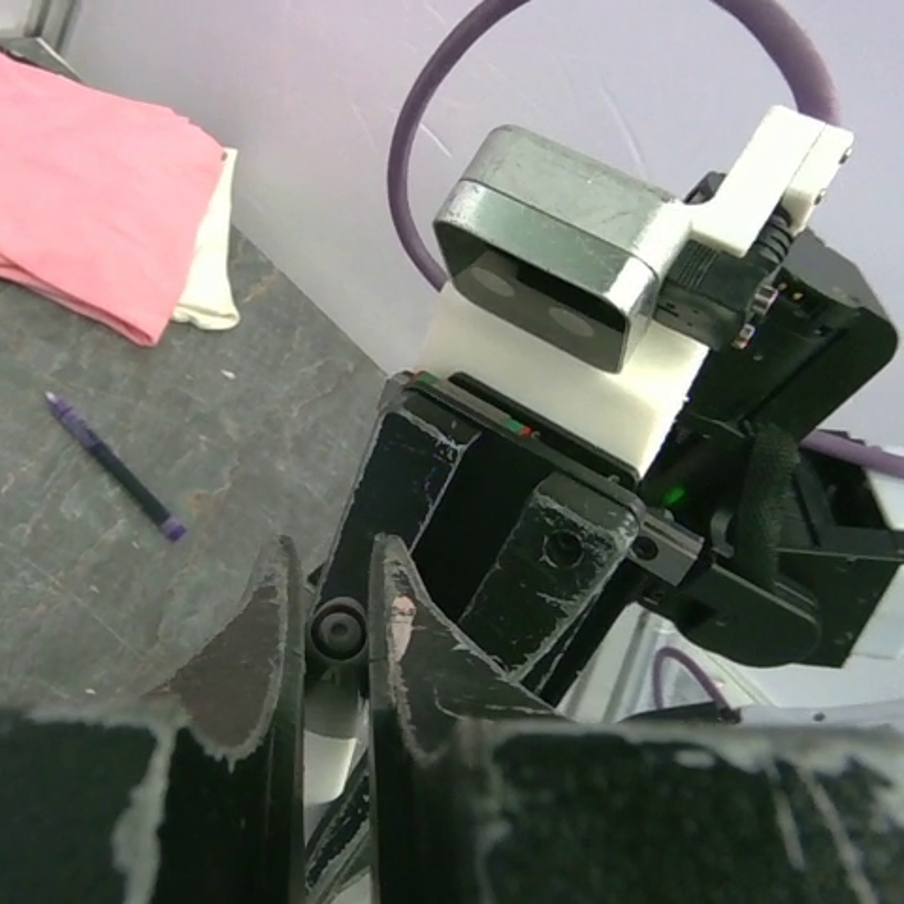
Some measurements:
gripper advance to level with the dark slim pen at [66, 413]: 253 mm
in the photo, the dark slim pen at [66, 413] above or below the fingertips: Above
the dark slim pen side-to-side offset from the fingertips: Left 170 mm
